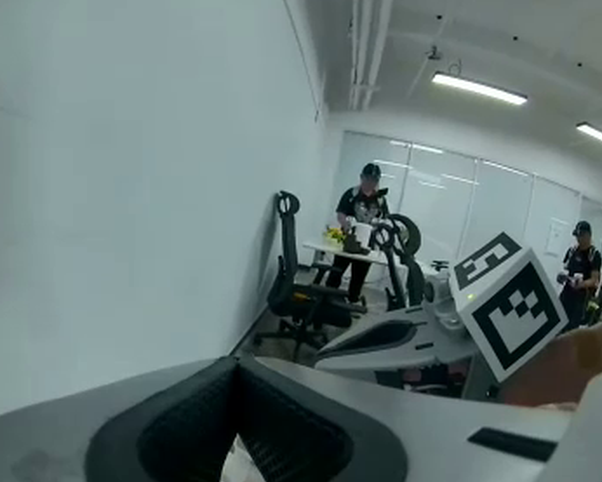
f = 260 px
Q1. Is pixel [362, 147] nearer the camera than pixel [110, 362], or is it the reverse?
A1. Pixel [110, 362].

Q2. Who's farther from the camera here, pixel [286, 75] or pixel [265, 18]?
A2. Pixel [286, 75].

Q3. Compute the norm of the vector from pixel [385, 93] to pixel [362, 147]. A rough figure will do.
A3. 0.9 m.

Q4. Which object, pixel [315, 347] or pixel [385, 93], has more distance to the camera?
A4. Pixel [385, 93].

Q5. Range to pixel [183, 289]? A rough figure will do.
A5. 0.8 m.

